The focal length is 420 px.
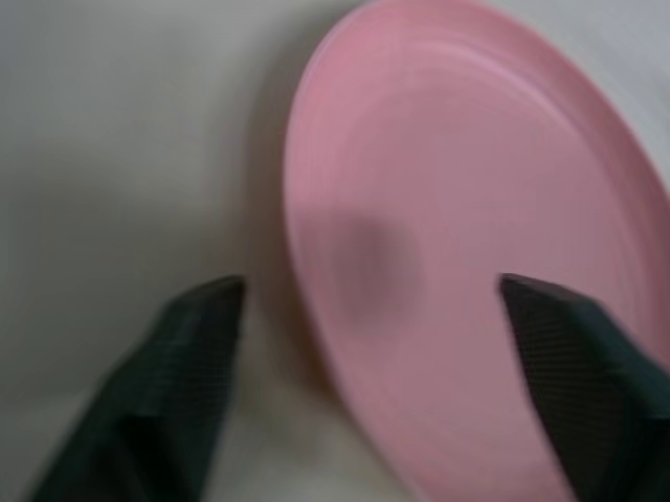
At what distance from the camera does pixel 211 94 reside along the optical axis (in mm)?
124

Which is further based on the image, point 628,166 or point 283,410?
point 628,166

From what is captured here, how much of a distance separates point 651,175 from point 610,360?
0.205m

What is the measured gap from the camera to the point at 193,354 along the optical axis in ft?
0.225

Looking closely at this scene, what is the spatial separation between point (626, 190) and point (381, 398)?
189 mm

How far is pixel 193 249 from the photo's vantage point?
0.351 feet

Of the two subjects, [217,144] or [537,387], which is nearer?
[537,387]

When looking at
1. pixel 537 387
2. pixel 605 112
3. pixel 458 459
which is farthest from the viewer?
pixel 605 112

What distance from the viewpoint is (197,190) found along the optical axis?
11.3cm

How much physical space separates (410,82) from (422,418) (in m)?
0.126

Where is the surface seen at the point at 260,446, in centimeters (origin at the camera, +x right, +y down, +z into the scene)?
(-1.8, 4.5, 9.5)

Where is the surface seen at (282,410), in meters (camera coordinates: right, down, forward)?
(-0.013, 0.039, 0.101)

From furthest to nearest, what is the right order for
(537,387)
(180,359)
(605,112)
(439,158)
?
(605,112)
(439,158)
(537,387)
(180,359)

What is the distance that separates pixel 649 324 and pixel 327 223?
17.0cm

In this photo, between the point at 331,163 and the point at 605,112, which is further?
the point at 605,112

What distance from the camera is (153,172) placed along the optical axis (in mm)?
109

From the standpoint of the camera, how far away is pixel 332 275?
0.120m

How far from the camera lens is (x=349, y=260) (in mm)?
125

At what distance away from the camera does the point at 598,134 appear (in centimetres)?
21.7

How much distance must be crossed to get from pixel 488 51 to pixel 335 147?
10.9 centimetres

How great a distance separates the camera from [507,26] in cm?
19.1

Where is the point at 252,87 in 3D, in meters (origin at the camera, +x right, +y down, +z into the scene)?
(-0.027, -0.053, 0.131)

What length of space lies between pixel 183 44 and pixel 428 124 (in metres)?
0.093
